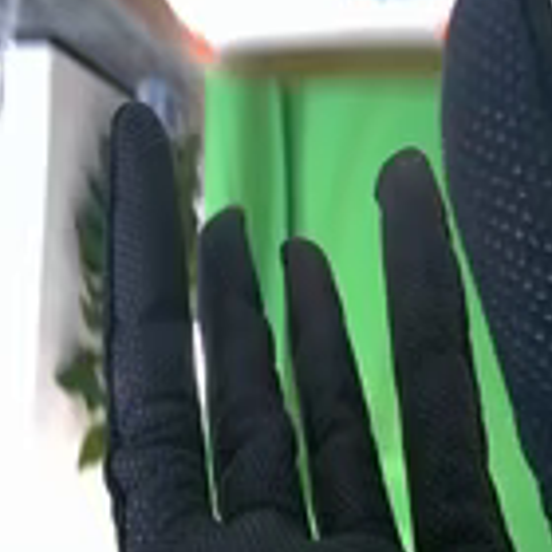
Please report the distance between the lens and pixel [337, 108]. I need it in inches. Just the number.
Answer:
45
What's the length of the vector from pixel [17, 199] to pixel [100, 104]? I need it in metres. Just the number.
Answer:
0.53
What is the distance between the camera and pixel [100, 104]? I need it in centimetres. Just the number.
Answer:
283
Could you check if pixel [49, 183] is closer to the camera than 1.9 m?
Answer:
no
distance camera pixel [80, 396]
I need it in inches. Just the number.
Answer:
115
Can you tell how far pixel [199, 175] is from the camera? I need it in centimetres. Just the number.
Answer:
291
